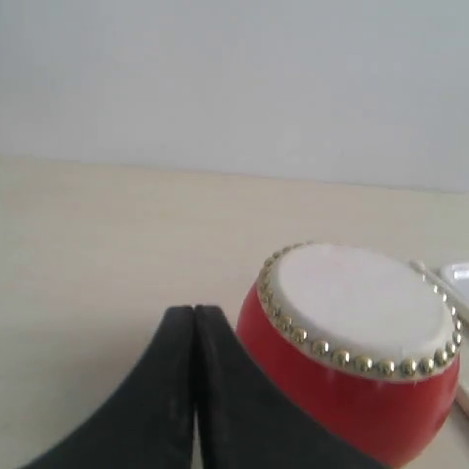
**Along the approach direction, how far must the gripper still advance to reach the red drum? [centimetres]**
11.9

**Which way is the red drum from the gripper, left or right?**
right

